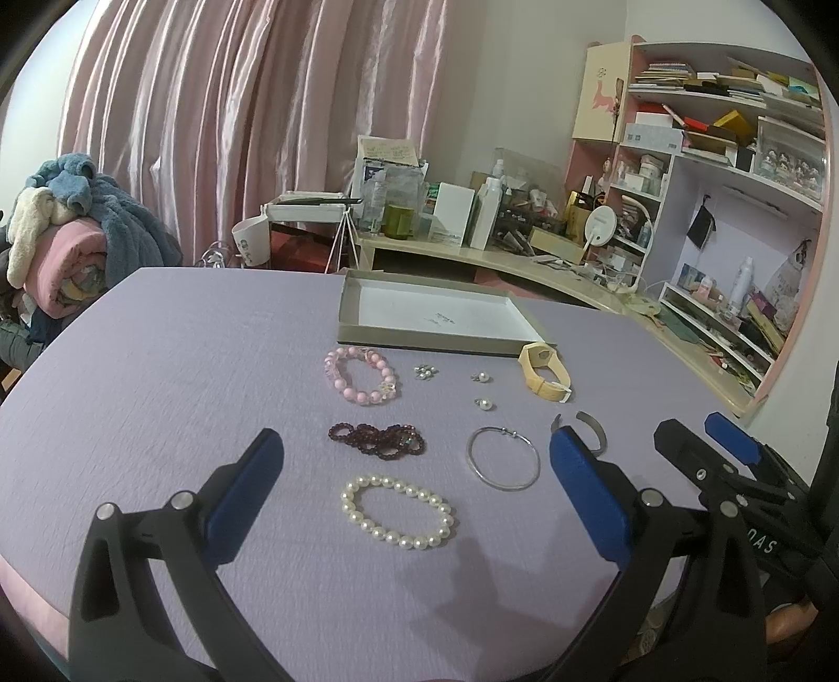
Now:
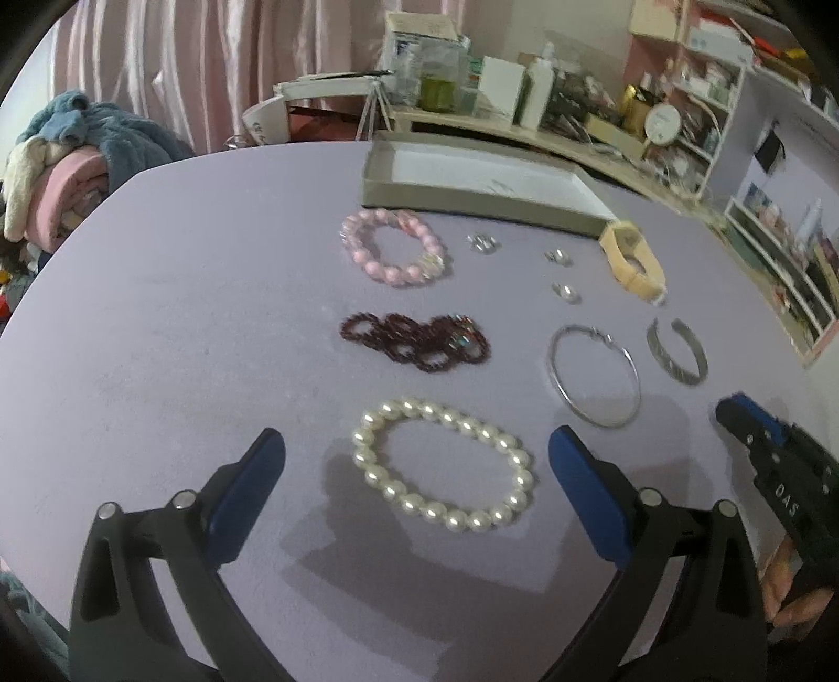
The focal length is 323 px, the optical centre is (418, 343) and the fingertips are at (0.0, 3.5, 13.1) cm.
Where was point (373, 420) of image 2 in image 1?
[353, 486]
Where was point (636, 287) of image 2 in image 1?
[544, 392]
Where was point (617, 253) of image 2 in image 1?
[530, 368]
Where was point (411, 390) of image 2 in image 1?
[375, 470]
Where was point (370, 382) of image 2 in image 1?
[349, 465]
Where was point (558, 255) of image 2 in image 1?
[481, 377]
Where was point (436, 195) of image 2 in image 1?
[392, 335]
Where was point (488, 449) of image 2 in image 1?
[424, 503]
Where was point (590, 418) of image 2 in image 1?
[495, 485]
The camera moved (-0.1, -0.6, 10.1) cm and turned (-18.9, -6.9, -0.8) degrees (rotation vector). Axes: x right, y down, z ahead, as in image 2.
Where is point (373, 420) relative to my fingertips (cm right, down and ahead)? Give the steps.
Match in image 1: (353, 486)
Lens distortion: too large to triangulate
Estimated depth ≈ 13.8 cm
Right of the camera = (x − centre x) × depth / focal length = (373 − 418) × 13.8 / 323 = -1.9 cm
Down from the camera = (y − centre y) × depth / focal length = (420 − 343) × 13.8 / 323 = 3.3 cm
From the fingertips = (right, down, depth) − fingertips = (-1.9, 3.3, 13.8) − (0.0, 3.5, 13.1) = (-1.9, -0.2, 0.7) cm
Would closing now pinch that exact spot? maybe
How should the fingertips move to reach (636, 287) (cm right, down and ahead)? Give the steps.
Match in image 1: (544, 392)
Lens distortion: too large to triangulate
Estimated depth ≈ 23.1 cm
Right of the camera ≈ 19.0 cm
Down from the camera ≈ -4.8 cm
From the fingertips = (right, down, depth) − fingertips = (19.0, -4.8, 23.1) − (0.0, 3.5, 13.1) = (19.0, -8.3, 10.0) cm
Would closing now pinch that exact spot? no
